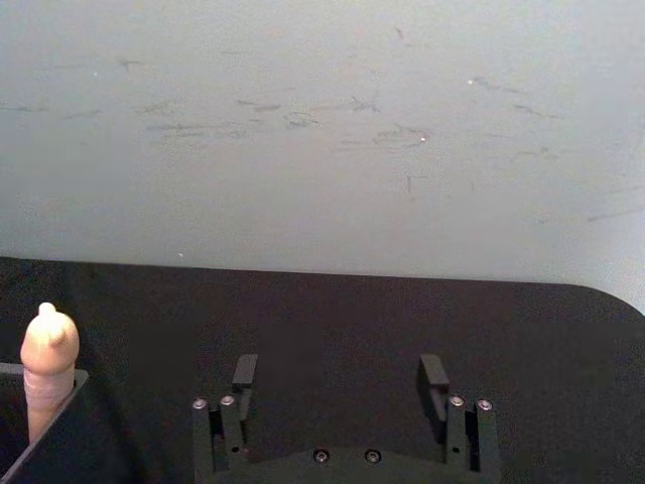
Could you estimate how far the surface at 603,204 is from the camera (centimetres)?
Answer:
It's roughly 39.4 centimetres from the lens.
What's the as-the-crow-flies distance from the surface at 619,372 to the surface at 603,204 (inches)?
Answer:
Around 6.5 inches, point to point.
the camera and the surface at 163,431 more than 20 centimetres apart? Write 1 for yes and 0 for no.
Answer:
1
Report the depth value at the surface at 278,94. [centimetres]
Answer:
Roughly 36.8 centimetres.
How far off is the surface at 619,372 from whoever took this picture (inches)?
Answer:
Its depth is about 12.8 inches.
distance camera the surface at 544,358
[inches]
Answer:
Depth: 13.2 inches.
